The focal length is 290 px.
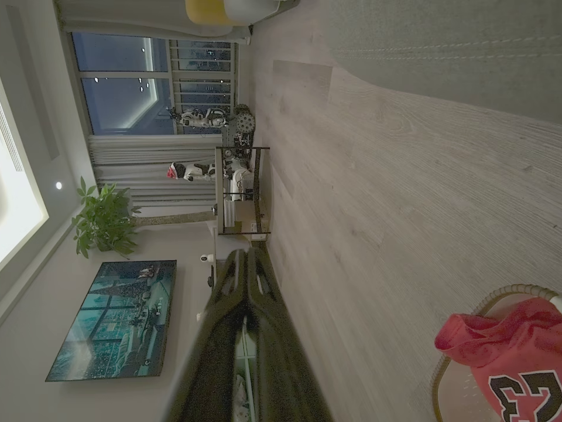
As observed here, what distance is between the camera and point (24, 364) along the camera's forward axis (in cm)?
183.6

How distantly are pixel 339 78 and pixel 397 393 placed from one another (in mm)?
1067

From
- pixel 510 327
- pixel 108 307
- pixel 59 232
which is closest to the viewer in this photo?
pixel 510 327

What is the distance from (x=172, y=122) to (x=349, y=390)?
3.562 meters

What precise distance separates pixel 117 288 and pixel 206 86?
2.604m

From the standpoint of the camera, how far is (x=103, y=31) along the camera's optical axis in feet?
9.555

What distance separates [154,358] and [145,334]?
215 millimetres

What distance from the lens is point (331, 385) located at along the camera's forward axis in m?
1.379

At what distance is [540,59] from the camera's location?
0.653 feet

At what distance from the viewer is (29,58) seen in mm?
2878

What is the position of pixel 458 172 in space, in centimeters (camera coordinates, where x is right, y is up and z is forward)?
(35.3, 7.8, 63.4)

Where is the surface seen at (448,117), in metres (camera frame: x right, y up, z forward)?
(0.344, 0.193, 0.649)

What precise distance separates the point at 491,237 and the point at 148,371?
201.9cm

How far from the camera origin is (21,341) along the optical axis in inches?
77.98

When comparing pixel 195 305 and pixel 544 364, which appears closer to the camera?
pixel 544 364

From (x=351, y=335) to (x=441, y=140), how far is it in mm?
788

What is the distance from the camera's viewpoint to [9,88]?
2.619 metres

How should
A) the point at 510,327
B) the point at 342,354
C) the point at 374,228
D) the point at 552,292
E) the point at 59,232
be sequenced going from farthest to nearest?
1. the point at 59,232
2. the point at 342,354
3. the point at 374,228
4. the point at 510,327
5. the point at 552,292

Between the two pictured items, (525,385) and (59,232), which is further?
(59,232)

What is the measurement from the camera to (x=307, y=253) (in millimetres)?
1635

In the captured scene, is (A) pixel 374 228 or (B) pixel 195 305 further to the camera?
(B) pixel 195 305

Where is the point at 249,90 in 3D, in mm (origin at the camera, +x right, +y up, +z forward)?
(-379, 1446, 3504)

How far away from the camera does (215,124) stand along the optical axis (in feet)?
10.474
